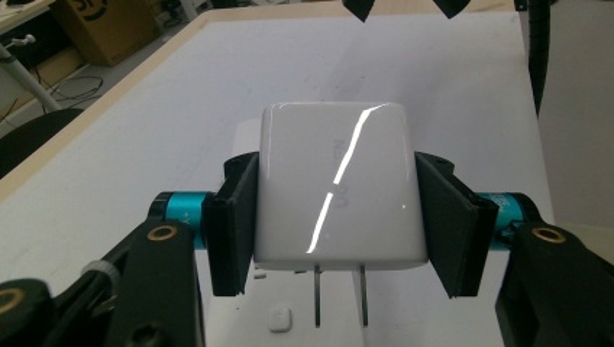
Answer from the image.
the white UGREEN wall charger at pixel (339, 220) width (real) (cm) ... 4.6
